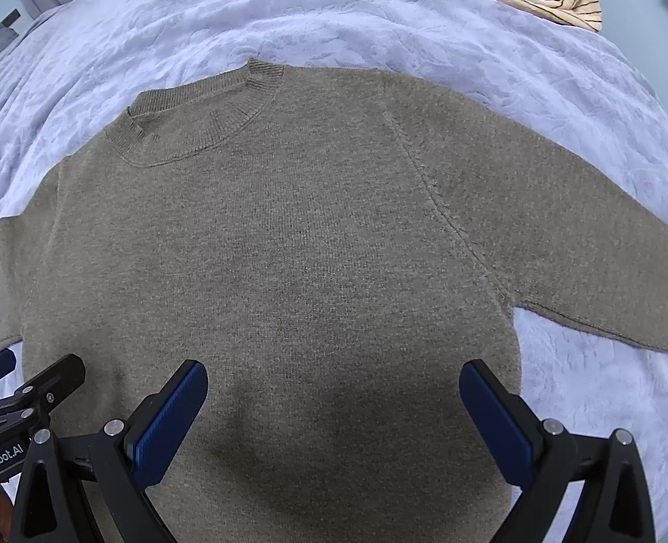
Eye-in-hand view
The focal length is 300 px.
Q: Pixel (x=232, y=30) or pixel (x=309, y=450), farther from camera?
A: pixel (x=232, y=30)
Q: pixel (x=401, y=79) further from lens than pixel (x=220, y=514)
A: yes
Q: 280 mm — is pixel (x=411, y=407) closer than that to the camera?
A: yes
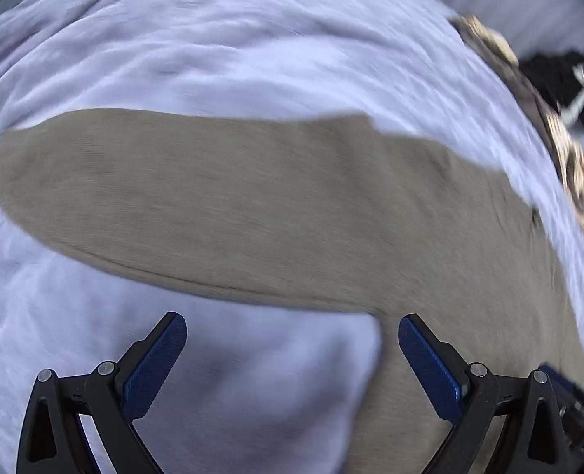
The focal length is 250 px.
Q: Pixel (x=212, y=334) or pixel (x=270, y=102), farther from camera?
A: pixel (x=270, y=102)
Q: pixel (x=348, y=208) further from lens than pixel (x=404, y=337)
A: yes
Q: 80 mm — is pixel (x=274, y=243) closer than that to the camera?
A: no
